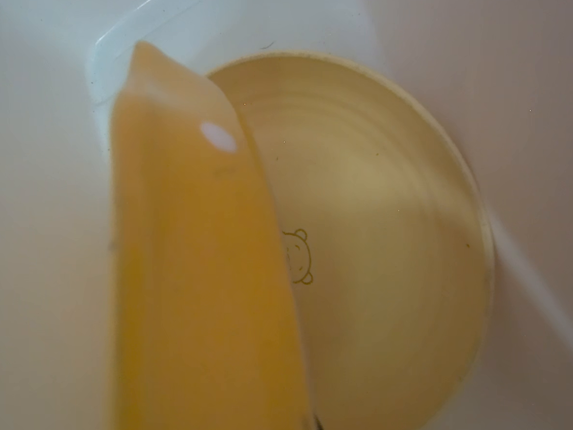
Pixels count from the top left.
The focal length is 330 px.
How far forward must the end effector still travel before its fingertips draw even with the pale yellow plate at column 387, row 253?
~6.7cm.
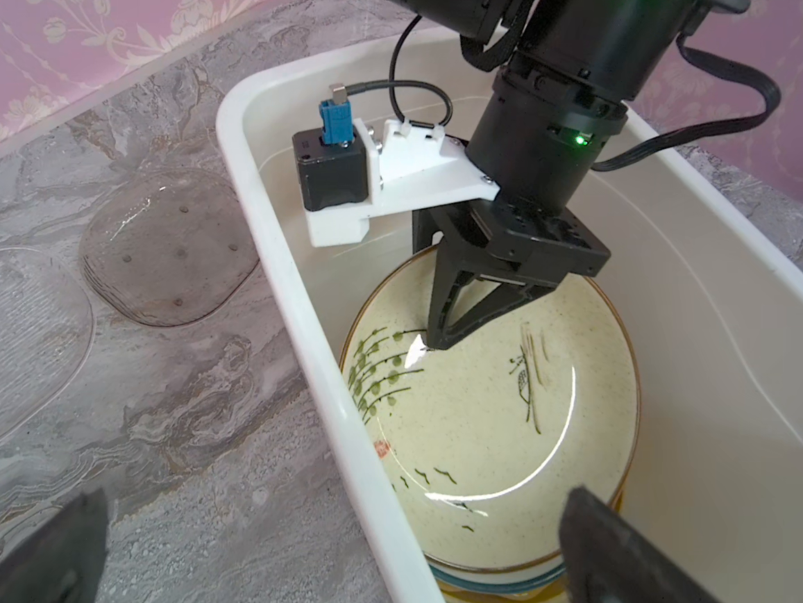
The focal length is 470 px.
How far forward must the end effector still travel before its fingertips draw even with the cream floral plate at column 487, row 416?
~14.7cm.
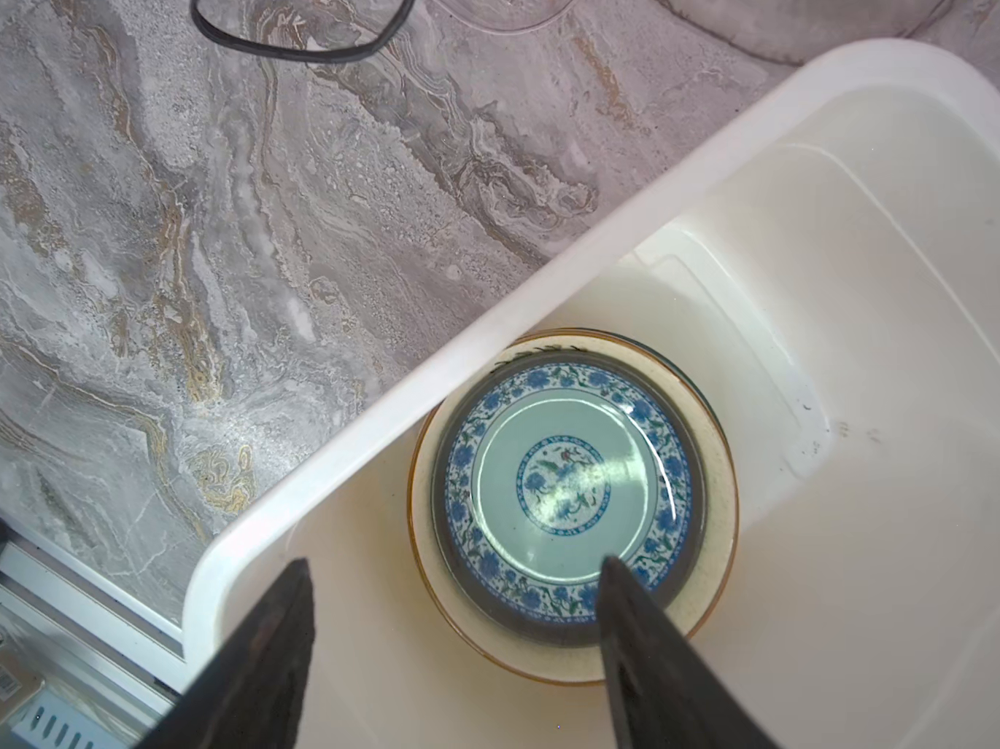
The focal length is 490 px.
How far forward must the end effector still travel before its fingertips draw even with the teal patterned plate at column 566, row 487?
~15.1cm.
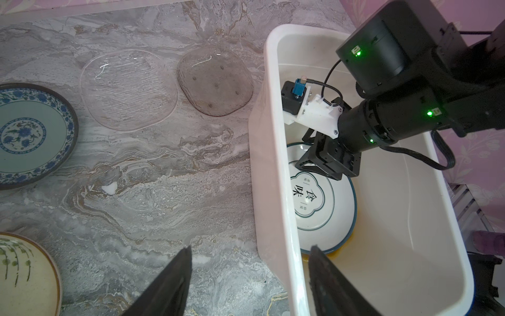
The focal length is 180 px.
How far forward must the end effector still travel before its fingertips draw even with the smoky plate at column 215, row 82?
~33.9cm.
